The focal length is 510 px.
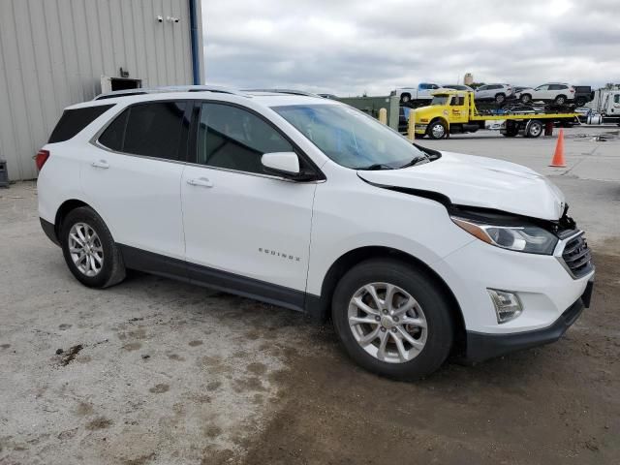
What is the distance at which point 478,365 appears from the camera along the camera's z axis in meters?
3.36

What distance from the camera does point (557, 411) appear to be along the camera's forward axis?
2.86m

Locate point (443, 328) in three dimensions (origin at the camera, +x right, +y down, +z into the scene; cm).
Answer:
(75, 54, 286)

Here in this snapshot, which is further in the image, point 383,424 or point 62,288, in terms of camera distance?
point 62,288

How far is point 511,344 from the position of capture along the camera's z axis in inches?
108

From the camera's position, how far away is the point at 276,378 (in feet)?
10.4

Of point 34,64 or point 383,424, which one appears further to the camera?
point 34,64

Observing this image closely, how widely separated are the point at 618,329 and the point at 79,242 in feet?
14.8

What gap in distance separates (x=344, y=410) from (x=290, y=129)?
1.79 meters

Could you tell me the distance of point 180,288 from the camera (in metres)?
4.71

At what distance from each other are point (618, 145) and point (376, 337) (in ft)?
68.9

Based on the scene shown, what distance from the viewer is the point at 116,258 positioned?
438 cm

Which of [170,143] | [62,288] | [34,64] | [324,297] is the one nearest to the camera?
[324,297]

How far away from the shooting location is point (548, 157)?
1608 centimetres

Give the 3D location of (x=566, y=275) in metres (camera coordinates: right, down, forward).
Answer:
(1.42, 0.24, 2.82)

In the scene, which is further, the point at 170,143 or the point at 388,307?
the point at 170,143

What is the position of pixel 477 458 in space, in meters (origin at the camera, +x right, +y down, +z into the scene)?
(0.81, 1.10, 2.47)

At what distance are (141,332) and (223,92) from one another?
1.90 metres

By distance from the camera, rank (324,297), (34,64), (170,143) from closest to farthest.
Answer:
(324,297) < (170,143) < (34,64)

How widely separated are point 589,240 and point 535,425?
4.21m

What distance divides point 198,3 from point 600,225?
36.4 ft

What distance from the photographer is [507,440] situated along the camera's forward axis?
2.62 meters

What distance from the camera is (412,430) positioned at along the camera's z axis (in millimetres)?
2686
